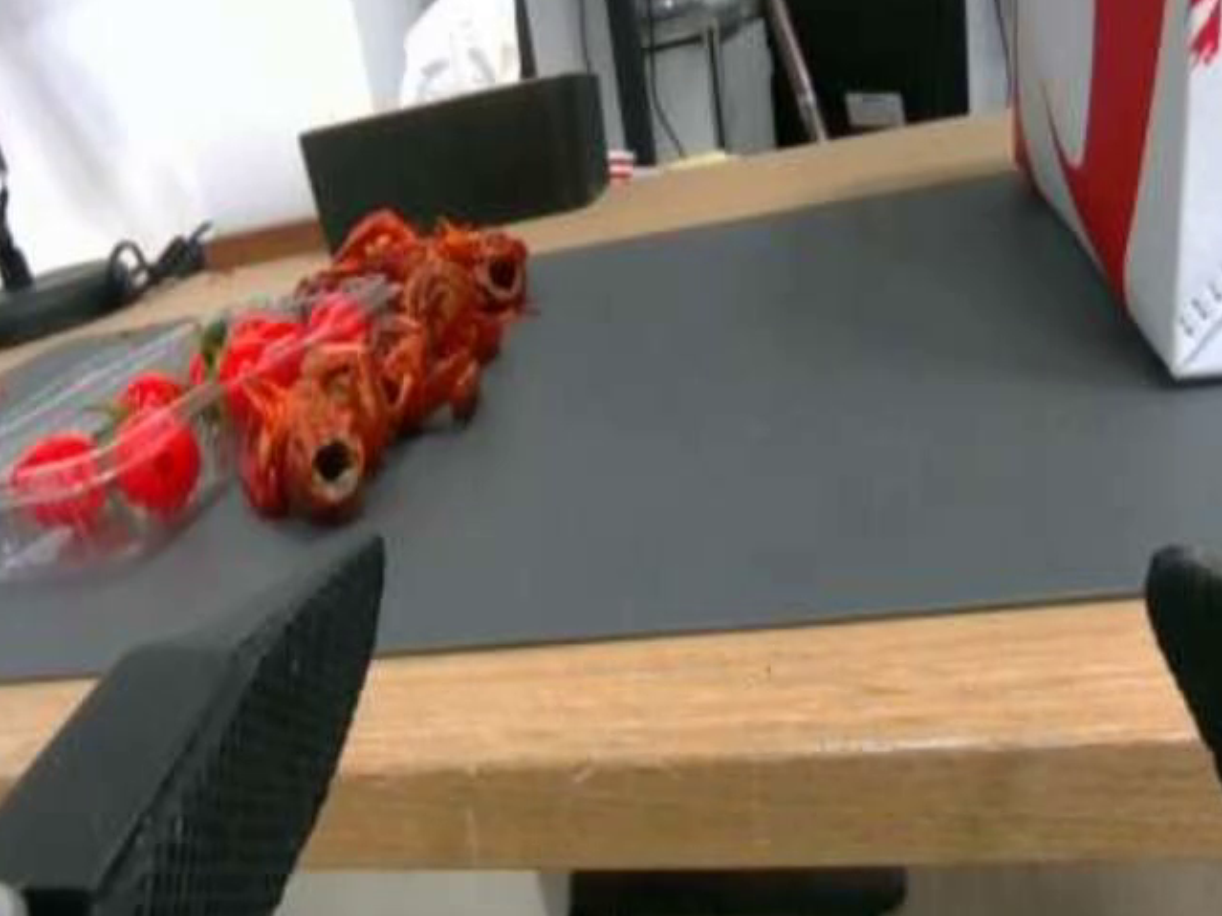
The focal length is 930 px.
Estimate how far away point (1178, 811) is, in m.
0.159
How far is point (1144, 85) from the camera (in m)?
0.258
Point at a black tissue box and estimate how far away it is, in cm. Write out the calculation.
Pixel: (517, 152)
Edge pixels: (312, 192), (603, 134)
Apparent span = sqrt((603 - 312)^2 + (192 - 134)^2) = 297 px
Actual span: about 24.4 cm
Distance from the camera = focal length * actual span / apparent span = 930 * 24.4 / 297 = 76.4 cm
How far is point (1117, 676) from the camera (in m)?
0.171
